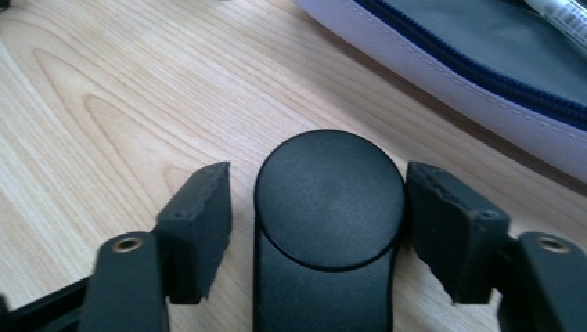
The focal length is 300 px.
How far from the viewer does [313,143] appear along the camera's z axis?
8.8 cm

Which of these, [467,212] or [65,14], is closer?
[467,212]

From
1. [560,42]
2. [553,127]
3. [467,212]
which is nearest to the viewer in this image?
[467,212]

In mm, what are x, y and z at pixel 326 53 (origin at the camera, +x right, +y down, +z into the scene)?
(17, -57, 151)

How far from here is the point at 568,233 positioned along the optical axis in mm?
103

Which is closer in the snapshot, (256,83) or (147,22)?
(256,83)

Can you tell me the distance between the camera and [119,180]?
0.12 meters

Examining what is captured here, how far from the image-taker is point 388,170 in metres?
0.09

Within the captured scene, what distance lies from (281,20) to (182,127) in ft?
0.28

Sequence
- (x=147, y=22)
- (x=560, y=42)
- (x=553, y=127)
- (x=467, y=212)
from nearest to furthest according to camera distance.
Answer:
(x=467, y=212)
(x=553, y=127)
(x=560, y=42)
(x=147, y=22)

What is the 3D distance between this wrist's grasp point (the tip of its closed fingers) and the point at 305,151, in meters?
0.03

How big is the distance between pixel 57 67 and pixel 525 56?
226mm

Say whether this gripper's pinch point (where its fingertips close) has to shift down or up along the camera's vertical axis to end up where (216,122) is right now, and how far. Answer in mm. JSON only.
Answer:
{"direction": "up", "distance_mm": 25}

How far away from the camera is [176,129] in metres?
0.13

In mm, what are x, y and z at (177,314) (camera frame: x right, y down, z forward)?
(-35, 45, 91)

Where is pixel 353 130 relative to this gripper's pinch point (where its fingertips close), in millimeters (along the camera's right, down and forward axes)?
(17, -21, 14)

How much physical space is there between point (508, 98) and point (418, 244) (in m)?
0.05

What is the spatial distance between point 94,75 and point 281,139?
0.324 feet

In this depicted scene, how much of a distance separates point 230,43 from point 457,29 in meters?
0.11

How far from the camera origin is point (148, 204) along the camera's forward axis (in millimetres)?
110

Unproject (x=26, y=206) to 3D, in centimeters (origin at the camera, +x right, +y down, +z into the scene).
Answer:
(-9.8, 1.5, 11.0)

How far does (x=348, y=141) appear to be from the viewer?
8.9 cm

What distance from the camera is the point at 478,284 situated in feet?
0.21

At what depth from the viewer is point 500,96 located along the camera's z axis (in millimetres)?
90

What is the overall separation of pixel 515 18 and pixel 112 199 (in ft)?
0.67

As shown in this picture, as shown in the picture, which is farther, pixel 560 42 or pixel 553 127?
pixel 560 42

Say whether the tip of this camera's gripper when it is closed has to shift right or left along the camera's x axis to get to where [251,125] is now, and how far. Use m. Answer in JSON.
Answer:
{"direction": "left", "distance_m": 0.026}
